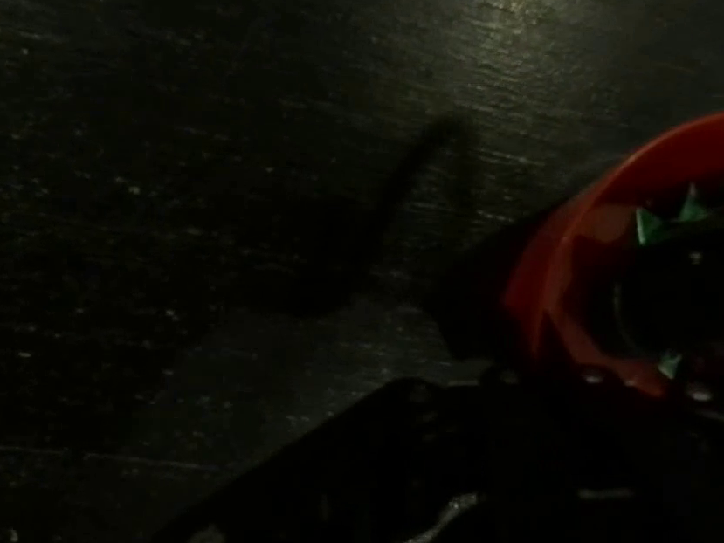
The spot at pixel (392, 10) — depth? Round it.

0.18 meters.

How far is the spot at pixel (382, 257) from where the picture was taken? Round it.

0.19 meters.

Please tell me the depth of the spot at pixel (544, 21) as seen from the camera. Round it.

0.19 meters.

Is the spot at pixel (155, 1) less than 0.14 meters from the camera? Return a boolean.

False

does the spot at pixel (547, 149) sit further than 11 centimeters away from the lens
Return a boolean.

True

